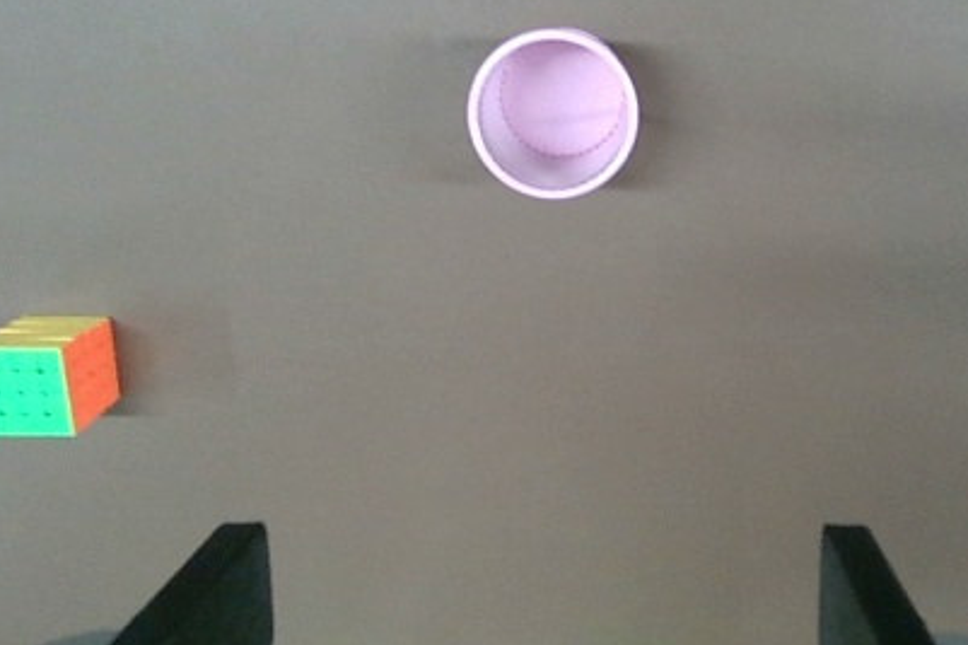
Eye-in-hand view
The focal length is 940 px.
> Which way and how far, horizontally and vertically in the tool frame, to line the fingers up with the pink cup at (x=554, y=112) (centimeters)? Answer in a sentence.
Aligning the claw with the pink cup at (x=554, y=112) in the gripper's frame takes 2.2 centimeters to the left and 9.8 centimeters up.
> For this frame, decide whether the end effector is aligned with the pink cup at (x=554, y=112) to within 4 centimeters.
No
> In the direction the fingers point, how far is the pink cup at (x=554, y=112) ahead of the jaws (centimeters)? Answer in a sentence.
The forward offset of the pink cup at (x=554, y=112) from the gripper's fingertips along the gripper's pointing direction is 43.3 centimeters.
